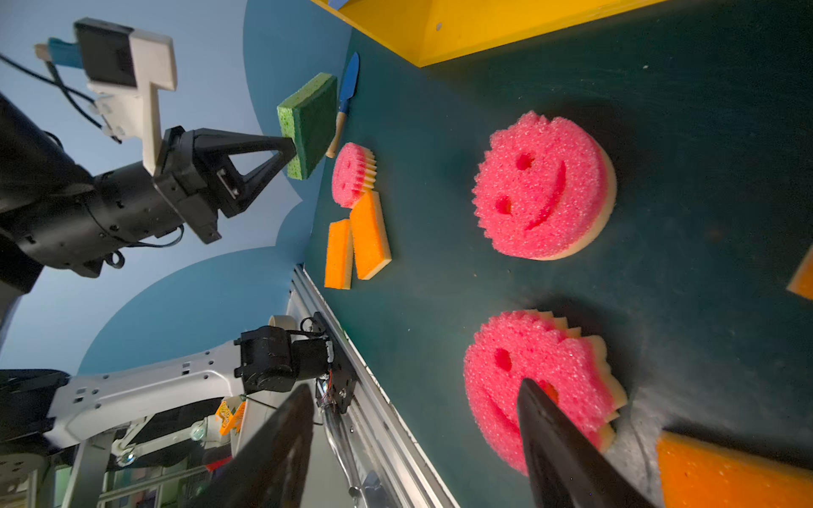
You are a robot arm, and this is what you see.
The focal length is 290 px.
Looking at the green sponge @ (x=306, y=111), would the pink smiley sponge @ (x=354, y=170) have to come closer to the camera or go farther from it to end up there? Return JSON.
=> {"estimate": "closer"}
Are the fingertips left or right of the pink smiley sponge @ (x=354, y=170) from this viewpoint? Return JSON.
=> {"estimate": "right"}
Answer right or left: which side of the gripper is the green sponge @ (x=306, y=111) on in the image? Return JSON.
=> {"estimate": "left"}
